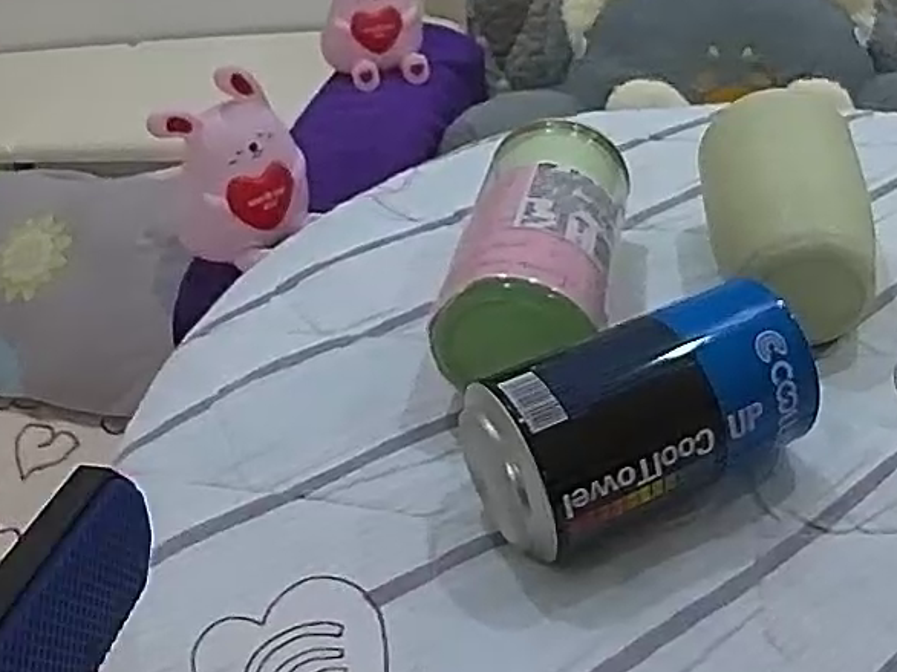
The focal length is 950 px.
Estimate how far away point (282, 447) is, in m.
0.342
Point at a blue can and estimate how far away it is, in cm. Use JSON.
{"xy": [632, 421], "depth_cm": 27.9}
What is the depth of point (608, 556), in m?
0.293
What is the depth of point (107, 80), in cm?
137.0
